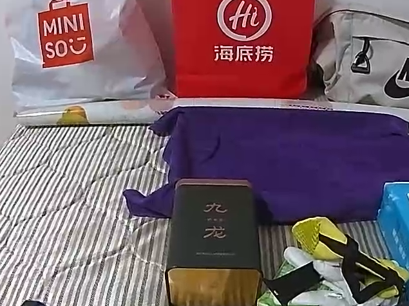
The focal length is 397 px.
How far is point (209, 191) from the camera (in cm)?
38.7
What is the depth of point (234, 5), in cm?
56.5
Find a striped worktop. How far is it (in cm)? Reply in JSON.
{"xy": [73, 233], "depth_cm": 42.4}
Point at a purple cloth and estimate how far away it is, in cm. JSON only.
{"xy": [292, 157], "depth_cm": 54.1}
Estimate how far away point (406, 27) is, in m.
0.594
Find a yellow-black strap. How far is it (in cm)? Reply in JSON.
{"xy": [347, 252], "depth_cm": 29.3}
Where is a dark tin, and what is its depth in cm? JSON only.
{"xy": [213, 243], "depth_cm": 33.2}
